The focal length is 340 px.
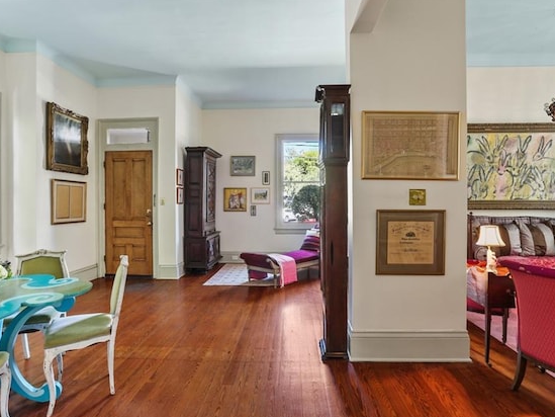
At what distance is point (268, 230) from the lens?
7138 millimetres

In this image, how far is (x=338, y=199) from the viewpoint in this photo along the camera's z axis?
110 inches

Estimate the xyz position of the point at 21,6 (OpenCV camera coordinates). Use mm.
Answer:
(-2737, -2157, 3643)

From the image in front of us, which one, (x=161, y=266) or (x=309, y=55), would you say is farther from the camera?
(x=161, y=266)

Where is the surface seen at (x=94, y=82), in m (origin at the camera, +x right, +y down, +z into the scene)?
(-3.04, -2.09, 5.64)

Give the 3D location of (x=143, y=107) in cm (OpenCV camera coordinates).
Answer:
(-224, -168, 567)

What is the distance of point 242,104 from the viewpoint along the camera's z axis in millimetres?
7113

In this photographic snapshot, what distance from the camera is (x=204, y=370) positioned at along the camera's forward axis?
2583 millimetres

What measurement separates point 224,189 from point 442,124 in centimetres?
506

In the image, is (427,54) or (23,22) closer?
(427,54)

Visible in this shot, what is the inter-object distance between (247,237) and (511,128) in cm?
503

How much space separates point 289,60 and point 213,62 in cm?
114

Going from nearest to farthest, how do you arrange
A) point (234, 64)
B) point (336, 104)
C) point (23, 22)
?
point (336, 104), point (23, 22), point (234, 64)

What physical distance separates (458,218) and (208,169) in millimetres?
4692

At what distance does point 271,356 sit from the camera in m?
2.82

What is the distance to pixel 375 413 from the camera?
2.05 metres

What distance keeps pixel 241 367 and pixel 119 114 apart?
4786 mm

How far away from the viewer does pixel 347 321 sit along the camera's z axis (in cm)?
284

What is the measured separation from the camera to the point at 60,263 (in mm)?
2973

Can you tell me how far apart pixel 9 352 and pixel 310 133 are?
605cm

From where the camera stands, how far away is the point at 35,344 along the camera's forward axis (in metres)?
3.07

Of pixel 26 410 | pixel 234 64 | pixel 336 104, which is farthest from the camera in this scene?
pixel 234 64

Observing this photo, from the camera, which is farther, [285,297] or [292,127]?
[292,127]
